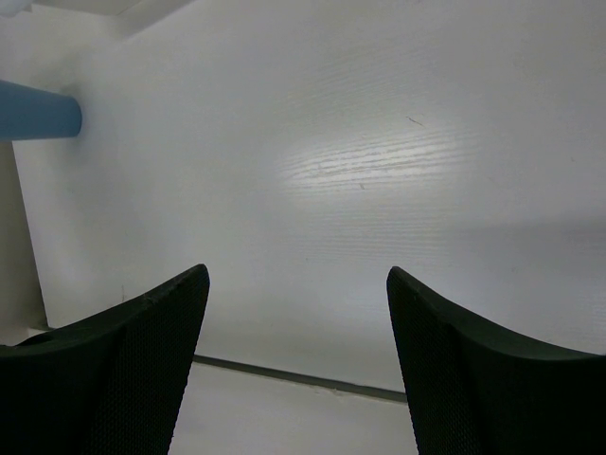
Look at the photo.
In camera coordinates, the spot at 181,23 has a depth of 0.421 meters.
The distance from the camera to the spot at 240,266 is 0.429 meters.
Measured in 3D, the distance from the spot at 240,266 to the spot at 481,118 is 0.289 meters.
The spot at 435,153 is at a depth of 0.301 meters.
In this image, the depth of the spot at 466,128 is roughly 0.287 meters.
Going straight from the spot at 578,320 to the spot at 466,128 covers 0.163 meters.
